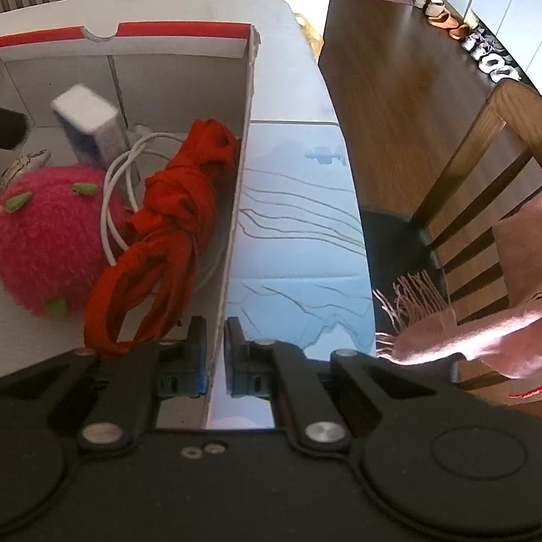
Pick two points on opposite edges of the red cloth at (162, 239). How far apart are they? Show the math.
Real size ≈ 4.1 cm
Opposite edges: (127, 222), (199, 257)
Size in the image = √((199 - 127)² + (257 - 222)²) = 80 px
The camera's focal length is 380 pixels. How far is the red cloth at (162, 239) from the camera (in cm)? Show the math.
Depth = focal length · real size / size in the image = 380 · 4.1 / 80 = 19.5 cm
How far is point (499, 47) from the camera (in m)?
1.464
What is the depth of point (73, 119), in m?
0.216
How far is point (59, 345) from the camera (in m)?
0.221
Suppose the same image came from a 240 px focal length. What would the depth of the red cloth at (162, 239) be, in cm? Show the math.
Depth = focal length · real size / size in the image = 240 · 4.1 / 80 = 12.3 cm
